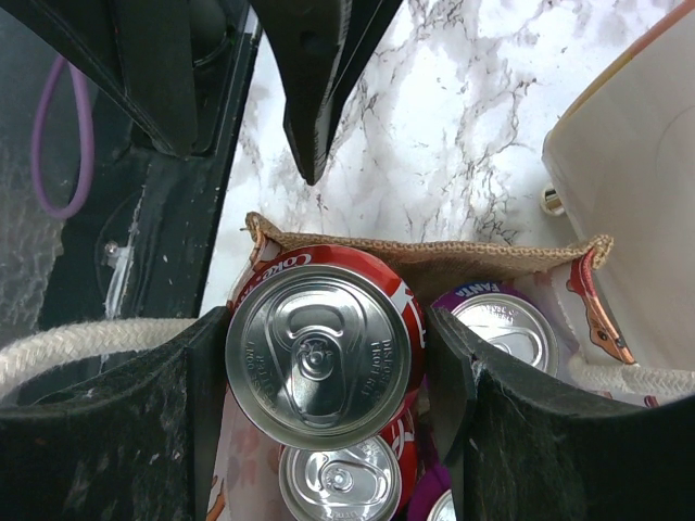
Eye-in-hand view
Q1. Which is the more distant of the spot at pixel (x=32, y=277) and the spot at pixel (x=505, y=320)?
A1. The spot at pixel (x=32, y=277).

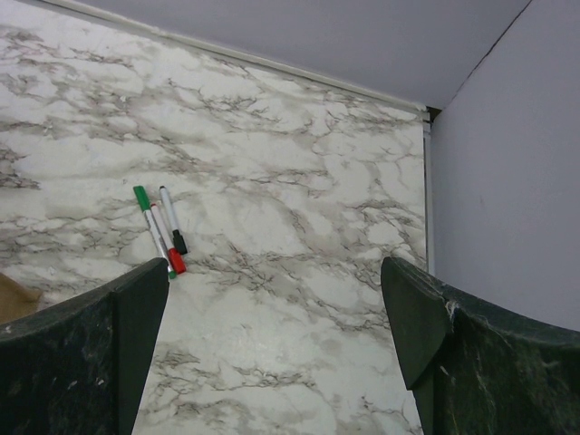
Q2. Which is the more distant of the spot at pixel (x=486, y=392) and the spot at pixel (x=245, y=84)?
A2. The spot at pixel (x=245, y=84).

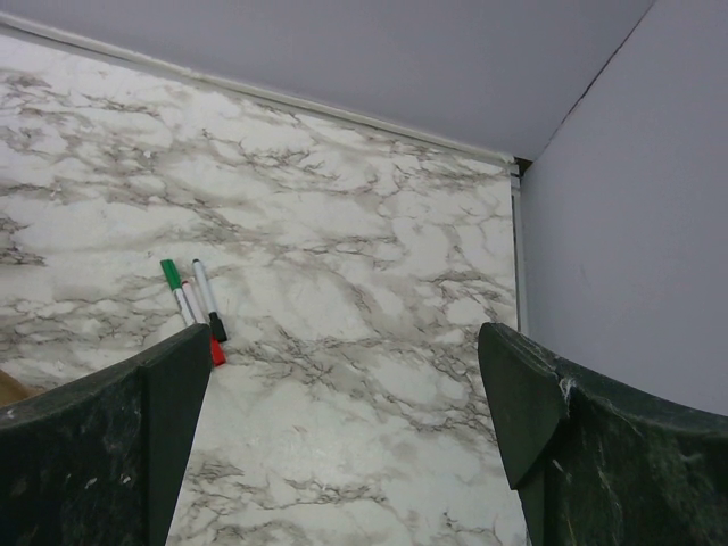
Q3. Which is the more distant of the spot at pixel (x=466, y=43) and the spot at pixel (x=256, y=397)?
A3. The spot at pixel (x=466, y=43).

